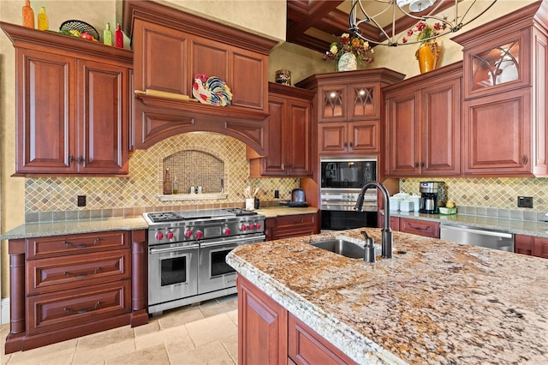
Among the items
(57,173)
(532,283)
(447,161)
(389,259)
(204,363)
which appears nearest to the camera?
(532,283)

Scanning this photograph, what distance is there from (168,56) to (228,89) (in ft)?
2.11

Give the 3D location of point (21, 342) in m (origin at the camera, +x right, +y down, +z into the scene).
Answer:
(-1.92, 1.22, 2.09)

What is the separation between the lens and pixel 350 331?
688 mm

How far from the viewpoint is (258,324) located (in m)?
1.21

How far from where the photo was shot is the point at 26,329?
83.7 inches

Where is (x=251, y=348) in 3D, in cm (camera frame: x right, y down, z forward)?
(-11, 77, 128)

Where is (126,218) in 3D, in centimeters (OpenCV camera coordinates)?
(-153, 38, 284)

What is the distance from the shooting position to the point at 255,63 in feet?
10.4

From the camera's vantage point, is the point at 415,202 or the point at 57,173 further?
the point at 415,202

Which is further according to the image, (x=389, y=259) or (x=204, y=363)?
(x=204, y=363)

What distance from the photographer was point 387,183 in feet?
12.0

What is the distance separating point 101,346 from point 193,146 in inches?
83.8

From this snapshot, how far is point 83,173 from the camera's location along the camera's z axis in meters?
2.48

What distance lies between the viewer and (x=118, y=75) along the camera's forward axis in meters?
2.60

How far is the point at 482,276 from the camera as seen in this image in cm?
106

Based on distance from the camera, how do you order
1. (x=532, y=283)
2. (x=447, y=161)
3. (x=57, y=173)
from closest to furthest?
(x=532, y=283) < (x=57, y=173) < (x=447, y=161)

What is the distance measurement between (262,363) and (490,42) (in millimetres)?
3271

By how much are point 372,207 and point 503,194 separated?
1329 mm

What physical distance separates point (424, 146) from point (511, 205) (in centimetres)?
102

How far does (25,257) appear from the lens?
82.9 inches

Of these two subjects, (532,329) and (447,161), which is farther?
(447,161)

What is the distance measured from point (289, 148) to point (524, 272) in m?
2.80
